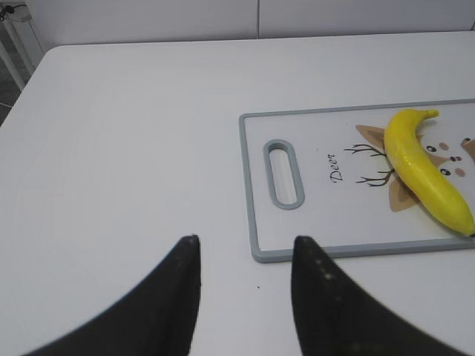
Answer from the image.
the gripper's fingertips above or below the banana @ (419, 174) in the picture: Below
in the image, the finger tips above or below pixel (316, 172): Below
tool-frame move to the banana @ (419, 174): Right by 19.0 cm, down by 7.7 cm, forward by 26.4 cm
